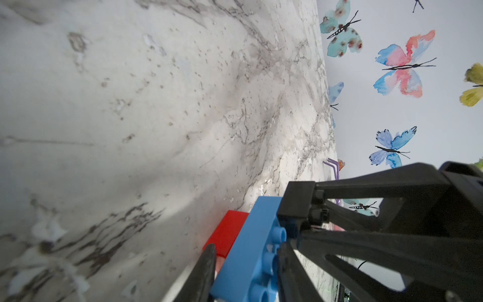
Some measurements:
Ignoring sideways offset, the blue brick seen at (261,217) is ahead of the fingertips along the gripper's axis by 12 millimeters.
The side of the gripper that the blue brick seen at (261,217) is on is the right.
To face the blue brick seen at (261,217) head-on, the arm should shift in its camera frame up.
